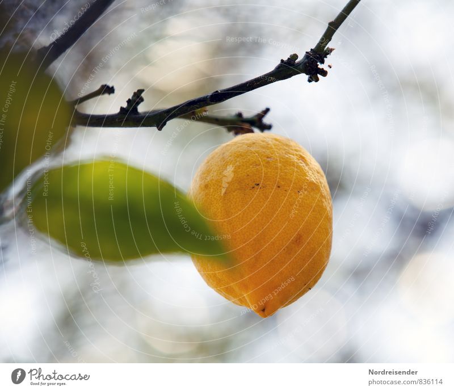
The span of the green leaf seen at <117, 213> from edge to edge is 1.3in.
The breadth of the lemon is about 2.3in.
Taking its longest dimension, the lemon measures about 3.4in.
